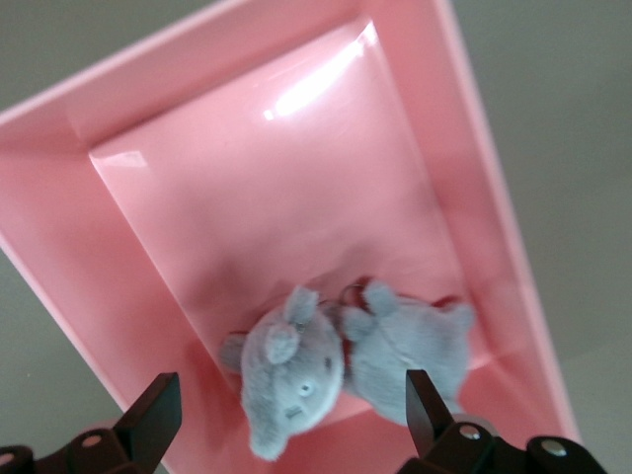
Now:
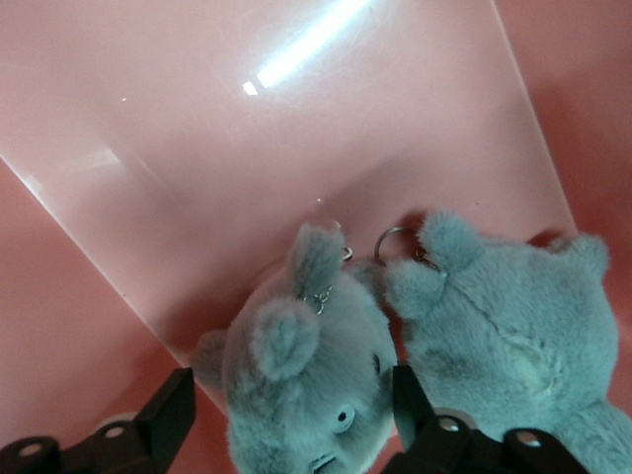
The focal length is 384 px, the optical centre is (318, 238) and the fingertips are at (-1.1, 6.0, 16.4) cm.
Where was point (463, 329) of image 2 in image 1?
[379, 350]
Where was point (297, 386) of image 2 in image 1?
[284, 369]
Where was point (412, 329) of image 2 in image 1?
[354, 347]
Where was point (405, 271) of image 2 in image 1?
[352, 313]
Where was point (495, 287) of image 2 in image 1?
[400, 329]
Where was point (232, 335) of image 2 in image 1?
[250, 339]
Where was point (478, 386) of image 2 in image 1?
[383, 383]
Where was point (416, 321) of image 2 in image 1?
[356, 343]
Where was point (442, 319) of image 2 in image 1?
[370, 343]
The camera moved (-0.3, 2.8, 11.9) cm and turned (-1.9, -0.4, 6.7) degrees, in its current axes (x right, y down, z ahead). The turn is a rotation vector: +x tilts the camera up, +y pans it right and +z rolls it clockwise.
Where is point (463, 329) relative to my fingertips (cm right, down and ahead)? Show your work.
Same point in image 1: (379, 350)
Lens distortion: small
With the camera's turn undone = (379, 350) rotated by (1.9, 0.4, -6.7) degrees = (393, 329)
Disparity in x = 393 − 463 = -70 px
Pixels from centre = 393 − 318 = 75 px
Depth = (focal length × move right − pixels from centre × move ahead) ÷ disparity = (384 × (-0.3) − 75 × 11.9) ÷ (-70) = (-115.2 − 892.5) ÷ (-70) = -1007.7 ÷ (-70) = 14.4 cm
Right of the camera = (x − centre x) × depth ÷ focal length = (463 − 318) × 14.4 ÷ 384 = 5.4 cm
Down from the camera = (y − centre y) × depth ÷ focal length = (329 − 238) × 14.4 ÷ 384 = 3.4 cm
From the fingertips = (right, down, depth) − fingertips = (5.4, 3.4, 14.4) − (-1.1, 6.0, 16.4) = (6.5, -2.6, -2.0) cm
Between the fingers? no
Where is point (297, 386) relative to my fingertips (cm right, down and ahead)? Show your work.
Same point in image 1: (284, 369)
Lens distortion: small
With the camera's turn undone = (284, 369) rotated by (1.9, 0.4, -6.7) degrees = (302, 358)
Disparity in y = 358 − 386 = -28 px
Pixels from centre = 358 − 238 = 120 px
Depth = (focal length × move down − pixels from centre × move ahead) ÷ disparity = (384 × 2.8 − 120 × 11.9) ÷ (-28) = (1075.2 − 1428) ÷ (-28) = -352.8 ÷ (-28) = 12.6 cm
Right of the camera = (x − centre x) × depth ÷ focal length = (297 − 318) × 12.6 ÷ 384 = -0.7 cm
Down from the camera = (y − centre y) × depth ÷ focal length = (386 − 238) × 12.6 ÷ 384 = 4.9 cm
From the fingertips = (right, down, depth) − fingertips = (-0.7, 4.9, 12.6) − (-1.1, 6.0, 16.4) = (0.4, -1.1, -3.8) cm
Between the fingers? maybe
